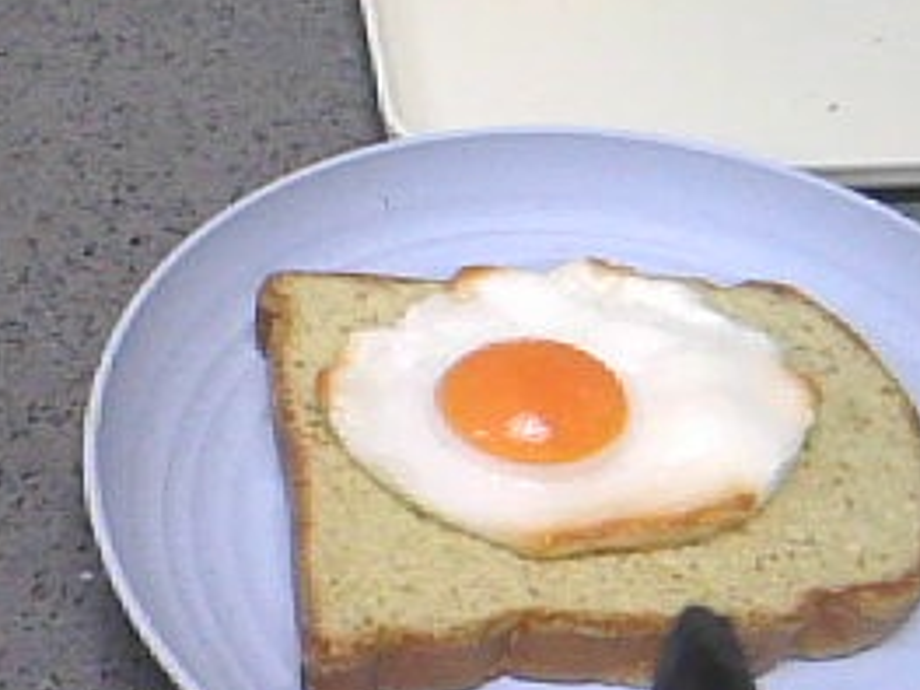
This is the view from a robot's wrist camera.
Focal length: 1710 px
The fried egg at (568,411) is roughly 11 centimeters across.
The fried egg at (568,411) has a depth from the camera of 36 centimeters.
